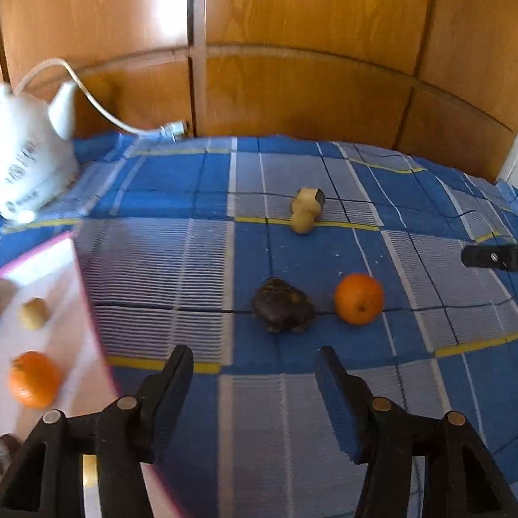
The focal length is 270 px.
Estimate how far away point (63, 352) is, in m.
0.166
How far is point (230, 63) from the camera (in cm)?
32.1
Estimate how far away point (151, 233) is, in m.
0.251
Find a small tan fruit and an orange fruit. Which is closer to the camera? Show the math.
Small tan fruit: at (35, 315), depth ~ 16.5 cm
Orange fruit: at (358, 298), depth ~ 18.6 cm
Compare the depths: 16.5 < 18.6
Closer: small tan fruit
